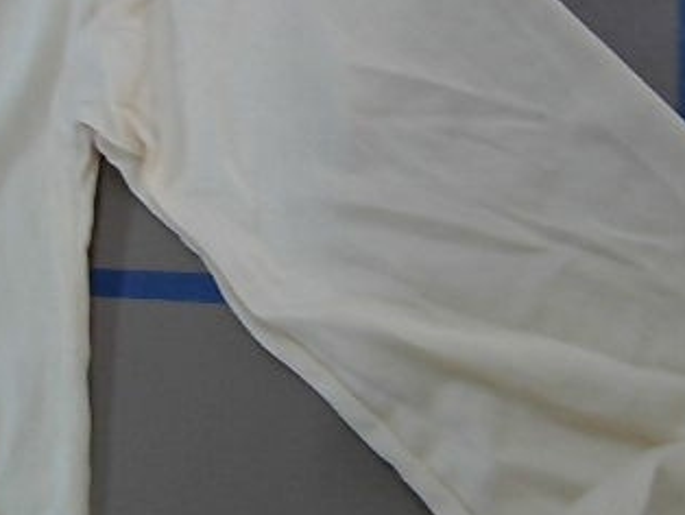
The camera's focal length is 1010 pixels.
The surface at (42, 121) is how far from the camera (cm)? Approximately 35.3 cm
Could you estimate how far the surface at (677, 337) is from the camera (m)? Approximately 0.285 m
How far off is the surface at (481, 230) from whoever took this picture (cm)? Approximately 30.7 cm
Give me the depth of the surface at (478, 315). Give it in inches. Approximately 12.0 in
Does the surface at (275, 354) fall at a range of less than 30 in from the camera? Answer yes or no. Yes
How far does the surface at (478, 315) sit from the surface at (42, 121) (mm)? Approximately 168 mm
